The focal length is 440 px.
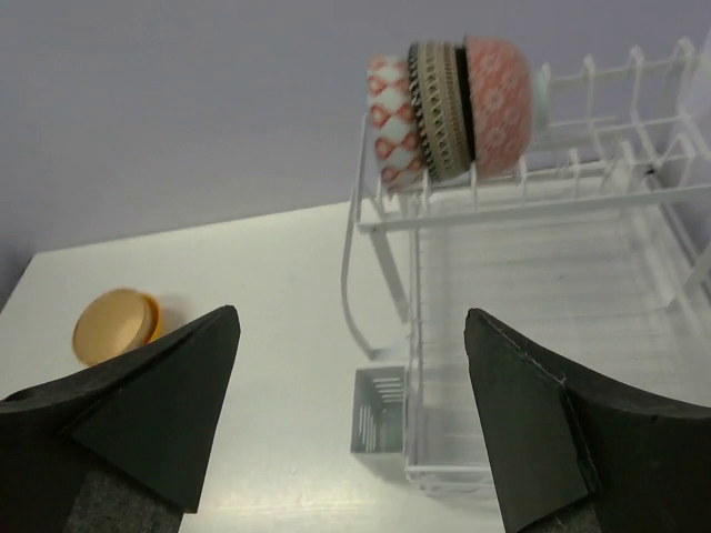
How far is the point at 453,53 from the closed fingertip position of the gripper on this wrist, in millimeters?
254

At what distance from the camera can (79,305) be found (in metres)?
0.752

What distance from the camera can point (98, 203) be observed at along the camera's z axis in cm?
73.8

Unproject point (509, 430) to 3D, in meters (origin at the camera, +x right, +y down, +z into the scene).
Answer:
(0.034, 0.039, 0.103)

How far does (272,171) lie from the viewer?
2.212ft

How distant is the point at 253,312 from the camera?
651mm

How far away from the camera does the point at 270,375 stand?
22.98 inches

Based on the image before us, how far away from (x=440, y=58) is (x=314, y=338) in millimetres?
397

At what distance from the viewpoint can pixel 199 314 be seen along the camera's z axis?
67.4 cm

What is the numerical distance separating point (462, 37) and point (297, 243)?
0.379 meters

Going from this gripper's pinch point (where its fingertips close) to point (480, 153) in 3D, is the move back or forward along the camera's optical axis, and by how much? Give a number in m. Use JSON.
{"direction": "forward", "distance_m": 0.172}

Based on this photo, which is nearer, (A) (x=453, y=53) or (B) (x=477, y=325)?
(B) (x=477, y=325)

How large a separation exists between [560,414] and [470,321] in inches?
2.72

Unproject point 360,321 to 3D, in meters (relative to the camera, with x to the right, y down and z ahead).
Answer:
(-0.006, 0.078, 0.597)

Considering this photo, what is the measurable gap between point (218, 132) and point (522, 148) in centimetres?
44.7

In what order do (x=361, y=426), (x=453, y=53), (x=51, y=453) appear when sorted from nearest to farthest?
(x=51, y=453) < (x=453, y=53) < (x=361, y=426)

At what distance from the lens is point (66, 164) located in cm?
67.0

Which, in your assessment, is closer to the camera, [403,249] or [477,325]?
[477,325]

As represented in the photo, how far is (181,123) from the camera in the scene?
606 mm

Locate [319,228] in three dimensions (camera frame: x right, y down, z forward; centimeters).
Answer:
(-7.4, -5.9, 71.5)

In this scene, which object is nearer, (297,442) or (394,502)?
(394,502)

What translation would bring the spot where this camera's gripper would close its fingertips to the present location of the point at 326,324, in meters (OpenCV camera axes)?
(-0.048, 0.066, 0.459)

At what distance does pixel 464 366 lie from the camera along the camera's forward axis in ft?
1.720

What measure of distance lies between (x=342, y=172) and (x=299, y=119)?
111mm

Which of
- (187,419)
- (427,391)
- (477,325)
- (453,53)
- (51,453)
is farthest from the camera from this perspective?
(427,391)

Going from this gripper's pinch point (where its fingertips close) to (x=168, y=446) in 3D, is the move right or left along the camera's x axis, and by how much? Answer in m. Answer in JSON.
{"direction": "left", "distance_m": 0.039}

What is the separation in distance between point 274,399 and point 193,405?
47.6 cm
